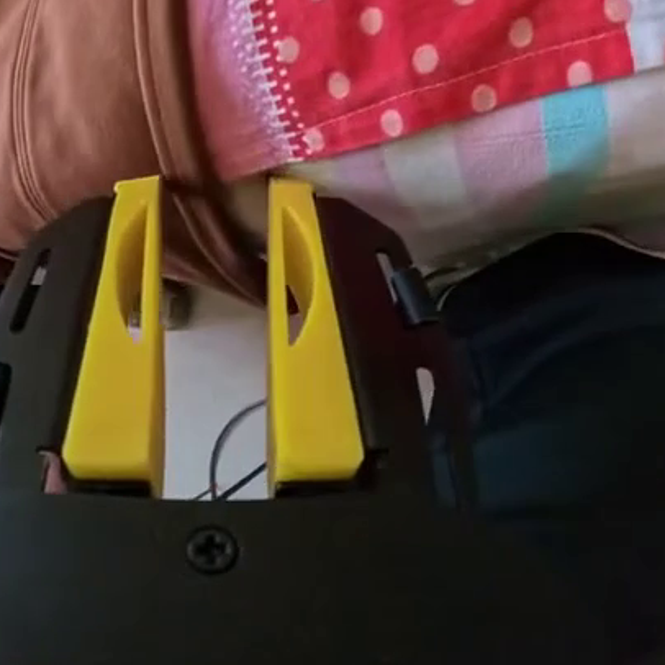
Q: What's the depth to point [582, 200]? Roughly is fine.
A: That's 13 cm.
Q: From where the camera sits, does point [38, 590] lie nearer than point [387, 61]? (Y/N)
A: Y
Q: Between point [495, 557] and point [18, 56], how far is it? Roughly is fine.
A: The distance is about 24 cm.
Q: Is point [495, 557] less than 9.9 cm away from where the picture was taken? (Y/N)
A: Y
